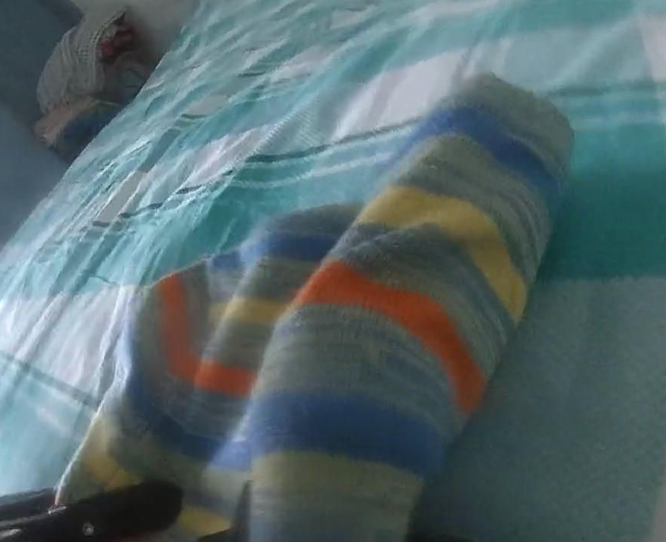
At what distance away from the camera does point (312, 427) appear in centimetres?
7.6

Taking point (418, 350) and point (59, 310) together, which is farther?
point (59, 310)

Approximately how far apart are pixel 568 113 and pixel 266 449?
0.146 m

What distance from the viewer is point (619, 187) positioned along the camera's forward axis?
0.370 ft

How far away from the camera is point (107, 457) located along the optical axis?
0.141m

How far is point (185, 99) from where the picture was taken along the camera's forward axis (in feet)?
2.240

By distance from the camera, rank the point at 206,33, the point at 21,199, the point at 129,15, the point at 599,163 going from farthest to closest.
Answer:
the point at 129,15 > the point at 21,199 > the point at 206,33 > the point at 599,163

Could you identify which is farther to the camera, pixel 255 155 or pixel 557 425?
pixel 255 155

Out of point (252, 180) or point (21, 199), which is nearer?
point (252, 180)

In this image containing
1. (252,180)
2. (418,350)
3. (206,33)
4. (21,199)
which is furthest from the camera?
(21,199)

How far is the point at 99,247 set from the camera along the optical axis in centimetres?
37.6

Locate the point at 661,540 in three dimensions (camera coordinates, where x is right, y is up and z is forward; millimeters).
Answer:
(60, -43, 58)

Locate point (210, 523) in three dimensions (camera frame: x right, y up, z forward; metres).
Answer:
(-0.036, -0.073, 0.120)

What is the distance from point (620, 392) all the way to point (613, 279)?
0.096 feet

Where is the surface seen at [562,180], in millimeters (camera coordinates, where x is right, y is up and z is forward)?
(58, 26, 109)

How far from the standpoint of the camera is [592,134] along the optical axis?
0.132m

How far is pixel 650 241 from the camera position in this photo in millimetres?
97

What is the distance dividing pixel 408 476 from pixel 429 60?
230mm

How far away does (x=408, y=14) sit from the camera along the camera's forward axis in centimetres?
36.3

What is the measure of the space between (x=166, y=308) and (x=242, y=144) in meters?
0.187

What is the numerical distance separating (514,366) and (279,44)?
595mm

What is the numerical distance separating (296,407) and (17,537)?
0.109m

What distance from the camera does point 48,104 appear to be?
5.412 feet
